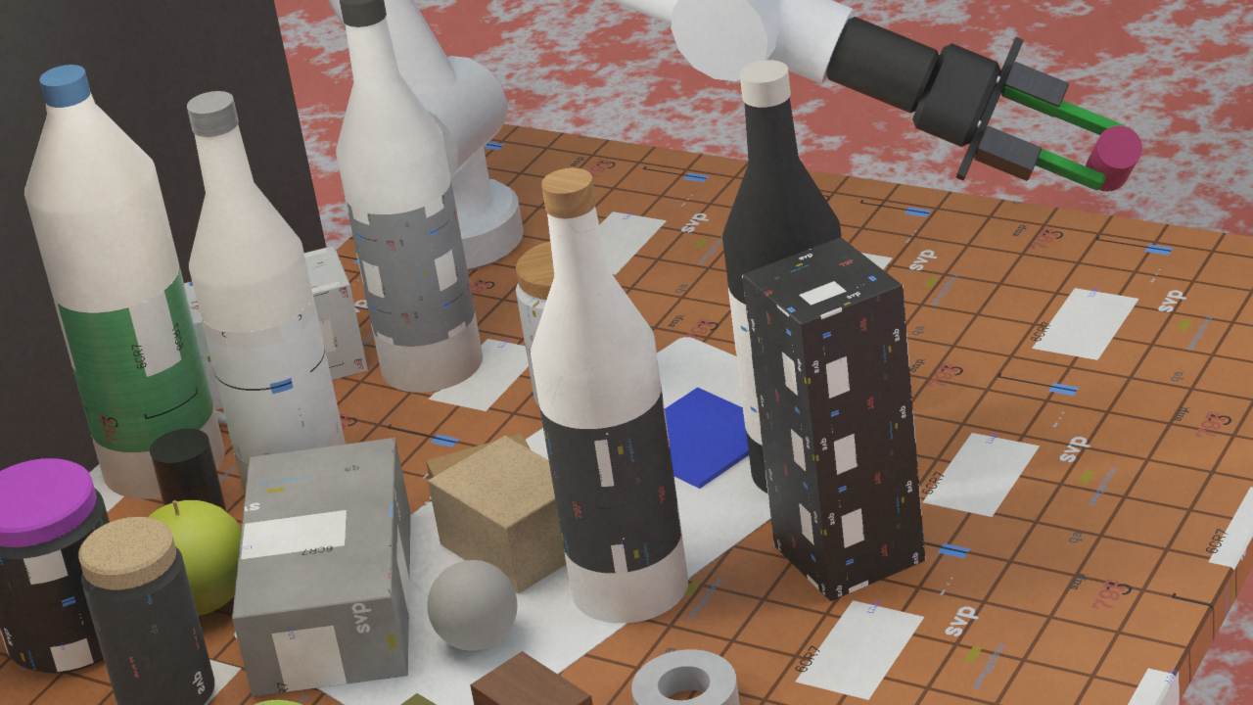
At what distance from the camera does the bottle @ (403, 217) appear? Tell me briefly. Roughly 1.92 m.
What's the range from the camera to the surface at (295, 683)? Answer in a sentence. The camera is 1.72 m from the surface at (295, 683).
Find which of the surface at (1050, 674) and the surface at (396, 180) lies farther from the camera. Tell me briefly. The surface at (396, 180), I'd say.
Distance, the box @ (501, 512) to the jar @ (47, 564)? Tell me briefly. roughly 0.29 m
camera to the box @ (501, 512) distance pls
Tell me briefly. Approximately 1.77 m.
How far off is the surface at (721, 394) from the bottle @ (403, 217)? Tell me briefly. About 0.26 m, straight-line.
I'd like the distance from the camera to the surface at (292, 641). Tell me briefly. 1.70 m or so.
